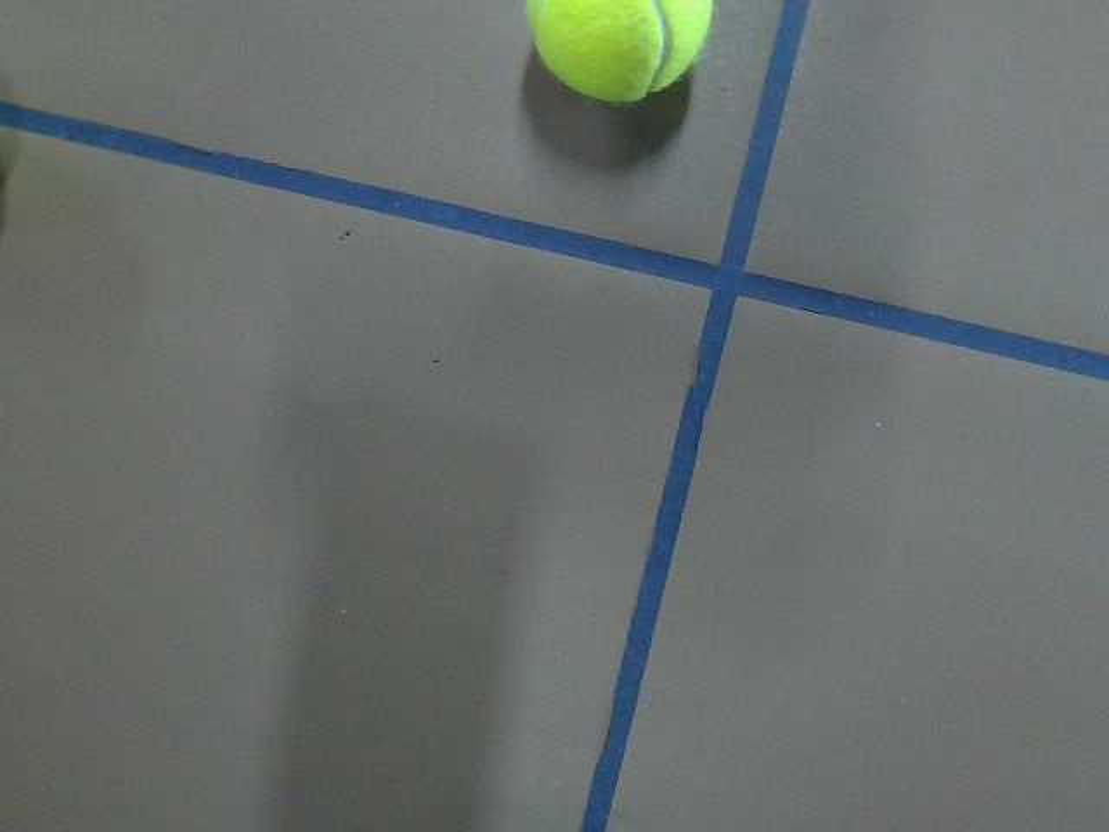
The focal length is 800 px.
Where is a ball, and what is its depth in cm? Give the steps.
Location: (614, 51)
Edge pixels: (538, 51), (699, 51)
Size in pixels = 699 - 538 = 161 px
Real size ≈ 5.9 cm
Distance from the camera = focal length * real size / size in pixels = 800 * 5.9 / 161 = 29.3 cm
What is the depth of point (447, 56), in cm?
33.3
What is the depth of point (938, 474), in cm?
32.4
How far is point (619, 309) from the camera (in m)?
0.330
